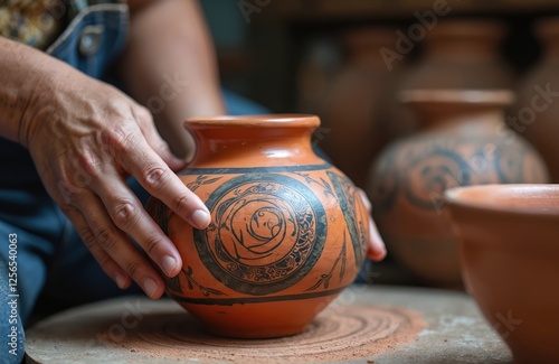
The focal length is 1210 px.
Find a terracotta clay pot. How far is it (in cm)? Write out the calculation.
Position in the image: (264, 227)
Endpoints: (259, 337), (266, 115)
Apparent size = √((266 − 259)² + (337 − 115)²) = 222 px
Real size ≈ 17.0 cm
Distance = focal length × real size ÷ apparent size = 1210 × 17.0 ÷ 222 = 92.7 cm
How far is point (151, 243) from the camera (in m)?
0.914
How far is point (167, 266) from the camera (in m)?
0.914
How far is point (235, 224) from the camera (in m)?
0.909
